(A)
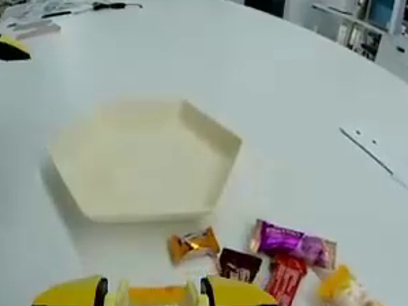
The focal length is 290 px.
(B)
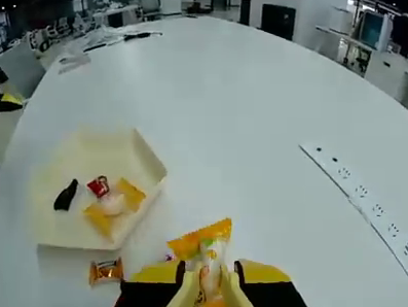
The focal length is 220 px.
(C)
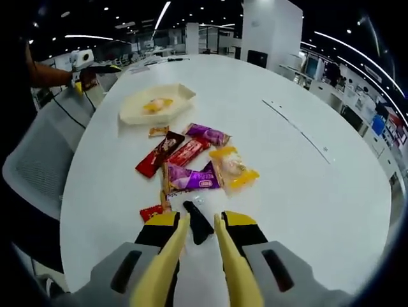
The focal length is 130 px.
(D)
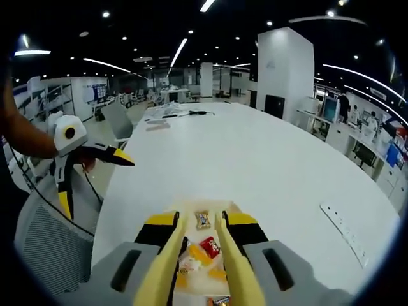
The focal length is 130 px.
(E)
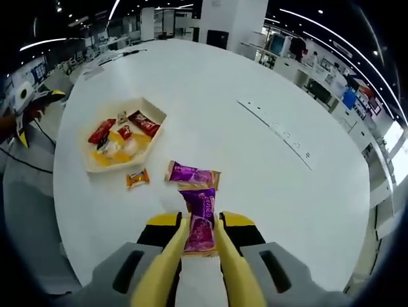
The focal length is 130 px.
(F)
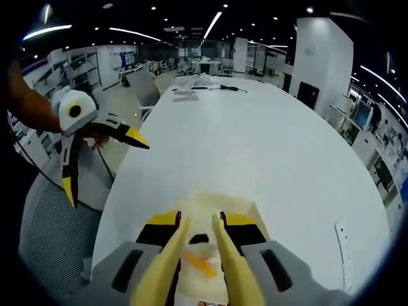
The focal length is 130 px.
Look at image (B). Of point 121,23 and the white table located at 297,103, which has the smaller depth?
the white table located at 297,103

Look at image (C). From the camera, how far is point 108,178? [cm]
18.8 centimetres

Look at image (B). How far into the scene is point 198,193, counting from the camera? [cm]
28.2 centimetres

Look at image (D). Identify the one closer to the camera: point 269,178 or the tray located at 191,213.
the tray located at 191,213

